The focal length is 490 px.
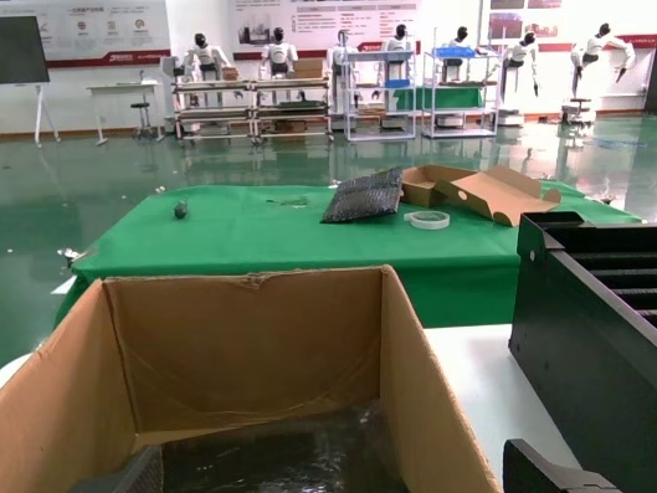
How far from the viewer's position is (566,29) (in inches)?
273.48

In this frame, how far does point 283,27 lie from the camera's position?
671.4 centimetres

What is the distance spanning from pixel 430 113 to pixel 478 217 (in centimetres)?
559.3

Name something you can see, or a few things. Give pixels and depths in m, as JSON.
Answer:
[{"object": "box wall", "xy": [444, 427], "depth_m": 0.256}]

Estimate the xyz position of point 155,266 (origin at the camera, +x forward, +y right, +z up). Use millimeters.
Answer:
(899, -322, -37)

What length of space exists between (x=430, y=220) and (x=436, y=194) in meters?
0.12

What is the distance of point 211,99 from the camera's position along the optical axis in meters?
6.50

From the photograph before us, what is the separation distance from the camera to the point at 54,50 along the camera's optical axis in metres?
6.26

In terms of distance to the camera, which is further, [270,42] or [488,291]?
[270,42]

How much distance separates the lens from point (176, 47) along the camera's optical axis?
6.47m

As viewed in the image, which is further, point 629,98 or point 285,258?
point 629,98

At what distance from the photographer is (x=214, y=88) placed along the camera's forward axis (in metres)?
6.29

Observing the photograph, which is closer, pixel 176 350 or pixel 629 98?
pixel 176 350

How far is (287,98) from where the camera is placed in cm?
656.0

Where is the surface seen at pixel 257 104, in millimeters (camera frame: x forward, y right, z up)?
(6461, -941, 1878)

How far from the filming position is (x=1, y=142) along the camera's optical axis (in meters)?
6.70

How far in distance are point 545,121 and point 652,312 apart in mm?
7750

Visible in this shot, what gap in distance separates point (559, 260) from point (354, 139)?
6.35 metres
